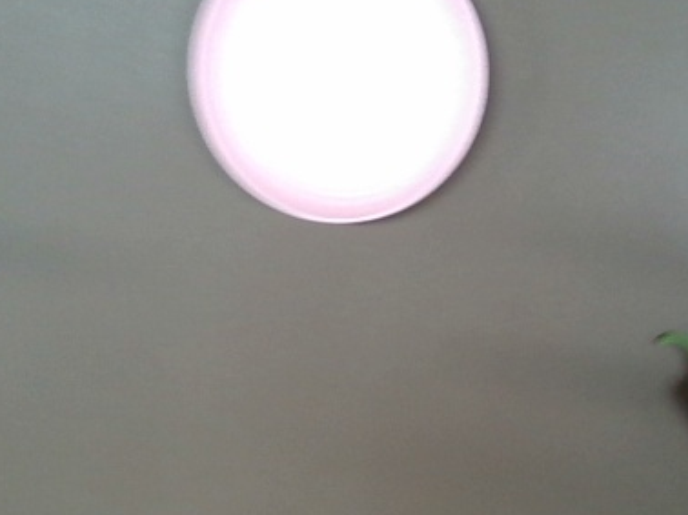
Q1. Checking: how far is the spot at (432, 302) from my camera right now? Roughly is fine.
A1. about 21 in

Q2. camera to the spot at (439, 259) distance pls
Roughly is fine.
A2. about 21 in

Q3. camera to the spot at (97, 466) distance pls
Roughly is fine.
A3. about 23 in

Q4. What distance is the spot at (64, 233) from the camera at? Roughly is fine.
A4. about 22 in

Q5. How far is the spot at (459, 284) from where the picture was taken? Roughly is fine.
A5. about 21 in

